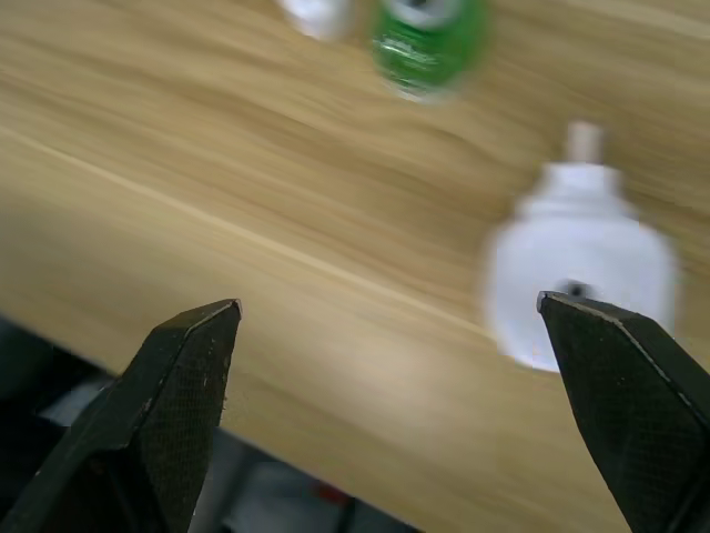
Q: The point at (376,293) closer than 28 cm to the lens? True or false?
A: True
Q: The point at (466,480) closer than 13 cm to the lens? True or false?
A: False
Q: The point at (182,372) closer than 14 cm to the lens? True or false?
A: True
